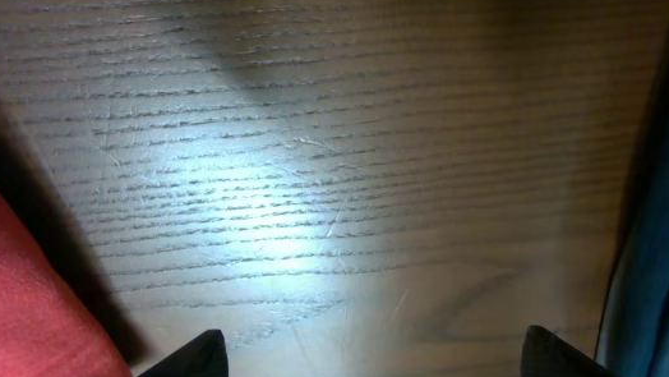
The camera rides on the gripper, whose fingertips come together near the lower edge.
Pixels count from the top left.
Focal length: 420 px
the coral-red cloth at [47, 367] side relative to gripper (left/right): Left
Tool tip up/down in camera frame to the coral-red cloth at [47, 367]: Down
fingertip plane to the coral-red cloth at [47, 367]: 4.0 cm
